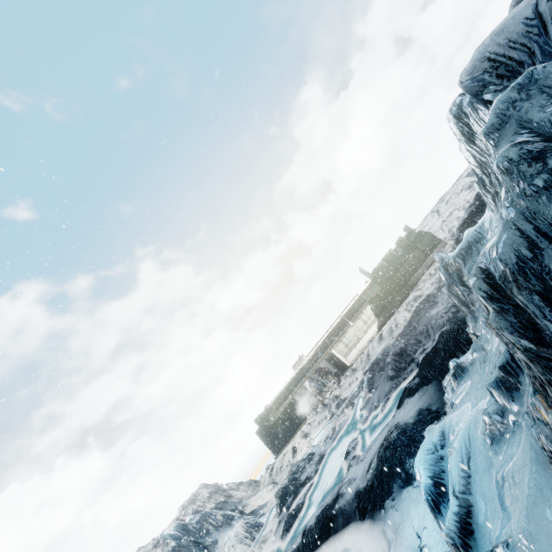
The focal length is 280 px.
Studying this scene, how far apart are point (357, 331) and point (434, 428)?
2669 centimetres

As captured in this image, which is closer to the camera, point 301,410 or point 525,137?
point 525,137

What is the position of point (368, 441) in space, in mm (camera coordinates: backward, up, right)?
(-14496, -8637, 4852)

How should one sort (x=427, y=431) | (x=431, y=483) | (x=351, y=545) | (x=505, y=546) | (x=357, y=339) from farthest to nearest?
1. (x=357, y=339)
2. (x=351, y=545)
3. (x=427, y=431)
4. (x=431, y=483)
5. (x=505, y=546)

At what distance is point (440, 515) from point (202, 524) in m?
26.6

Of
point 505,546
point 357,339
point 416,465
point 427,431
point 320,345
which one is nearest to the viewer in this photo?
point 505,546

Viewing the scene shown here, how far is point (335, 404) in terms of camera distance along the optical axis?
27082 mm

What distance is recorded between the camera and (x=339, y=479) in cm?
1393

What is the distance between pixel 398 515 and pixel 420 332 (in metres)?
11.2

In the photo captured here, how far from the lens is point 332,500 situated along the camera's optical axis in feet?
37.1

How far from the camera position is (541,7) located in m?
3.32

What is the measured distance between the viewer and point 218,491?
28980 mm

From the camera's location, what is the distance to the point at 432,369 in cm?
1082

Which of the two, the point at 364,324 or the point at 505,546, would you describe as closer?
the point at 505,546

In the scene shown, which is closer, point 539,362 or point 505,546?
point 539,362

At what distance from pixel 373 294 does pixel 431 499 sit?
29.4 m

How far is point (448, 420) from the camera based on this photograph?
23.3ft

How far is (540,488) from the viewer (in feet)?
13.0

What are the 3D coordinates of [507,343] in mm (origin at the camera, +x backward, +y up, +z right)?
(-3681, -901, 3087)

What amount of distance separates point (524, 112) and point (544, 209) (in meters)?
1.40

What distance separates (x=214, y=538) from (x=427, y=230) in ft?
169

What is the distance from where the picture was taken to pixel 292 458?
27043 millimetres

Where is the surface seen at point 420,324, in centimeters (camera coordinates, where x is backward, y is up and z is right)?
(-1727, -302, 903)
